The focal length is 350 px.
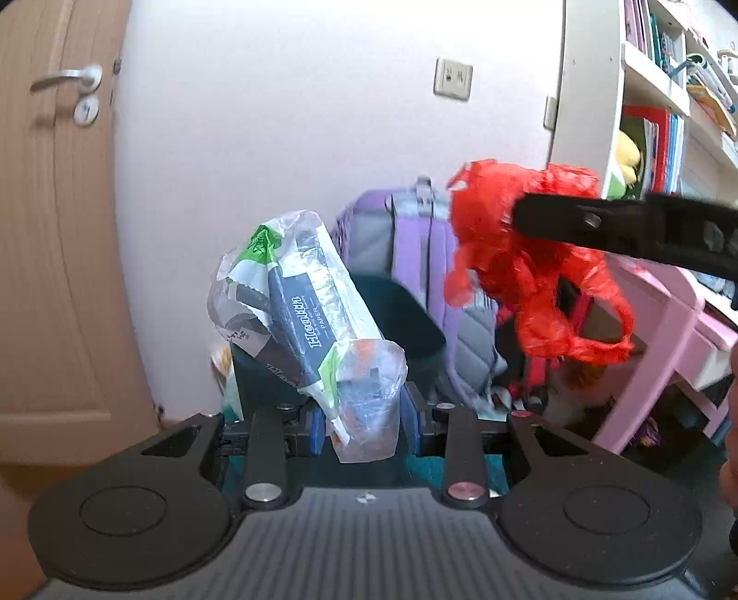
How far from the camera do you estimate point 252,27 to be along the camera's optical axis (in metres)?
0.481

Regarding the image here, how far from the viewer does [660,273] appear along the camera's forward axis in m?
0.392

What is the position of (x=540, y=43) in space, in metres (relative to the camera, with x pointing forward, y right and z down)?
(0.562, 0.417, -0.627)

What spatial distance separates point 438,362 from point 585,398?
0.883 m

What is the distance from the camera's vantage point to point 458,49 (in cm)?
56.5

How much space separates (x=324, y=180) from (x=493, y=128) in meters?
0.395

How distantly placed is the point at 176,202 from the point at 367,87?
1.488ft

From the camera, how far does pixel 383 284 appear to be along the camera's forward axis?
1.599 feet

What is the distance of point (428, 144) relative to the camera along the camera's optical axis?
66.2 cm

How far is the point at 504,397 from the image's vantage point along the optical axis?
64.3cm

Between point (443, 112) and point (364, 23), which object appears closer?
point (364, 23)

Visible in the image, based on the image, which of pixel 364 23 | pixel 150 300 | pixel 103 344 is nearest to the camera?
pixel 364 23

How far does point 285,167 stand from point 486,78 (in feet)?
1.574

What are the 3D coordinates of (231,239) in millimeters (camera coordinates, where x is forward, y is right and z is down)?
(686, -281, -144)

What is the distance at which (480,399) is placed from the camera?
650 mm

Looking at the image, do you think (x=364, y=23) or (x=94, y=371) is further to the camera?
(x=94, y=371)

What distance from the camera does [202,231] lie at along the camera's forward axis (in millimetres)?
663
